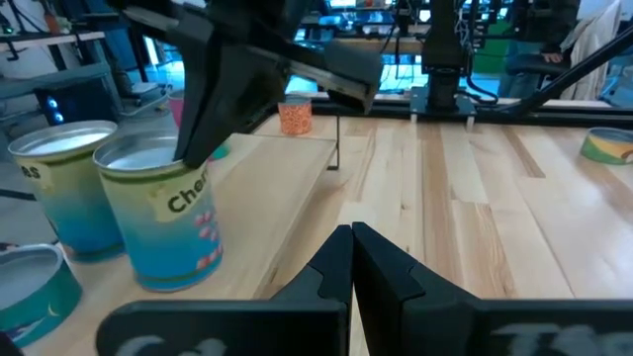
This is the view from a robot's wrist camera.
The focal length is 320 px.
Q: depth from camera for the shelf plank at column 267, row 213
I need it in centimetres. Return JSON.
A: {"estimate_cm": 31.2}
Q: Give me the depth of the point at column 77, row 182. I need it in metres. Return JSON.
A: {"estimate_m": 0.225}
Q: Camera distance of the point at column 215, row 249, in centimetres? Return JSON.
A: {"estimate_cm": 24.9}
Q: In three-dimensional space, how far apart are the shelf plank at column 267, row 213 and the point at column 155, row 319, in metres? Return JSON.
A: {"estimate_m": 0.279}
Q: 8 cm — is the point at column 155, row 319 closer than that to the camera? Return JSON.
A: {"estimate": true}
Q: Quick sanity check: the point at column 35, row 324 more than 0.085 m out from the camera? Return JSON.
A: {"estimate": true}
